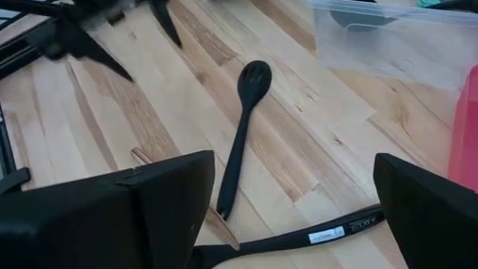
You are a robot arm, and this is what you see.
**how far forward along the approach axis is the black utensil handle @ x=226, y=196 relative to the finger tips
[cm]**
About 24.8 cm.

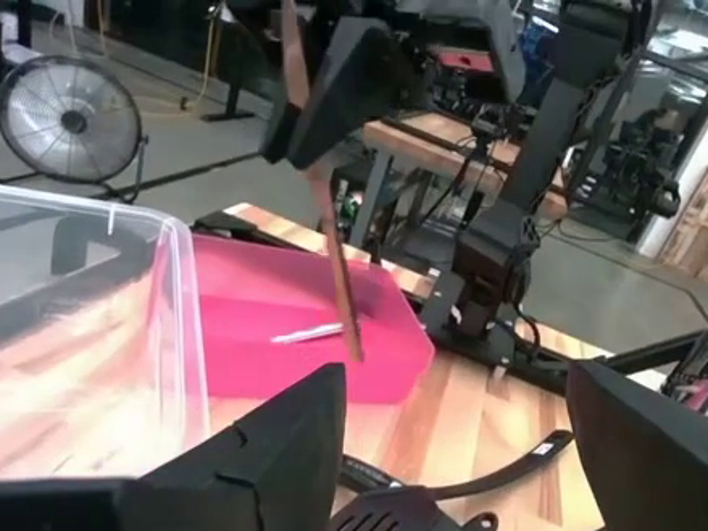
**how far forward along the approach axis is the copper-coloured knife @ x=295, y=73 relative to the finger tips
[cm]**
About 19.8 cm.

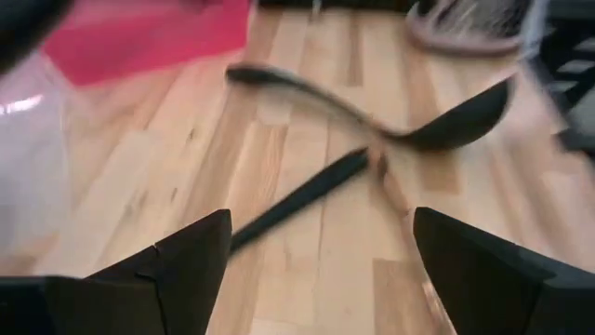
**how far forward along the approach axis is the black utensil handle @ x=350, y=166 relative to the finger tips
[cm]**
About 18.0 cm.

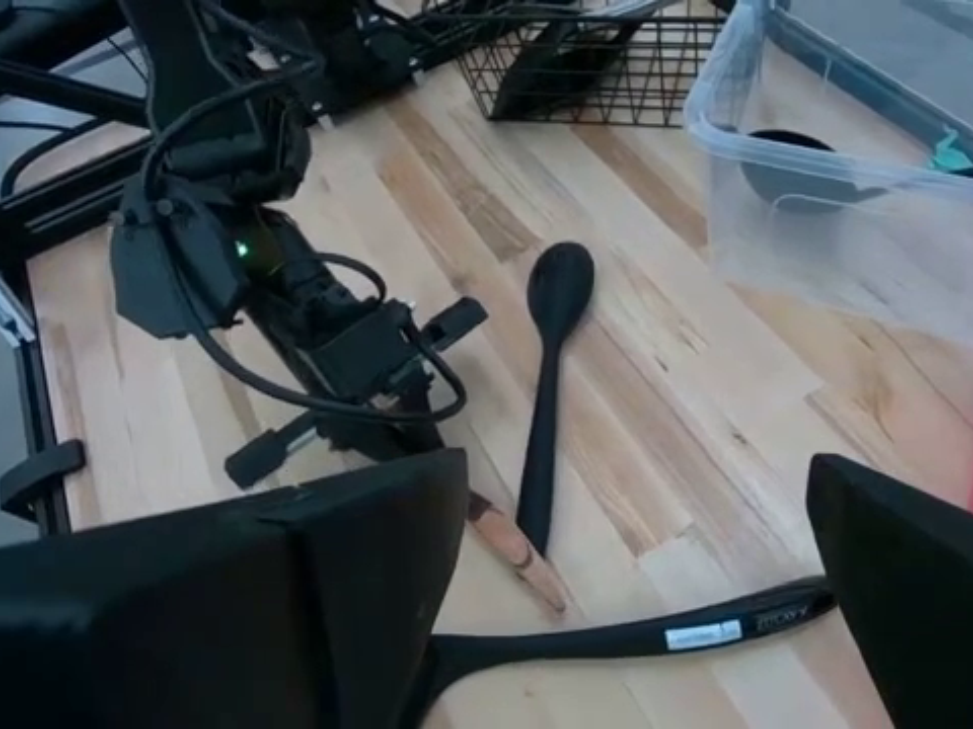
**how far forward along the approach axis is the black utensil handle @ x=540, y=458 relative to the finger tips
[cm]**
About 29.6 cm.

